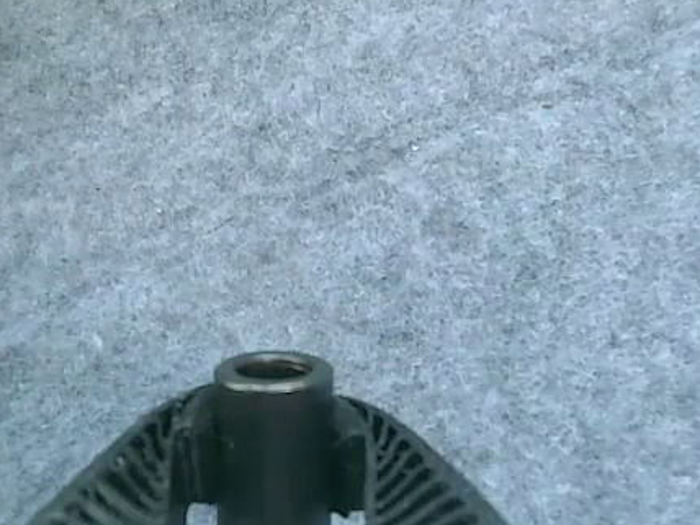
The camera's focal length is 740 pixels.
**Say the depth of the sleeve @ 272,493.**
4.6in

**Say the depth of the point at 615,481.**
5.8in

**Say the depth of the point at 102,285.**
7.4in

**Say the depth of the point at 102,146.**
8.0in

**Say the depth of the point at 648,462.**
5.8in

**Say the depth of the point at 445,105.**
7.3in

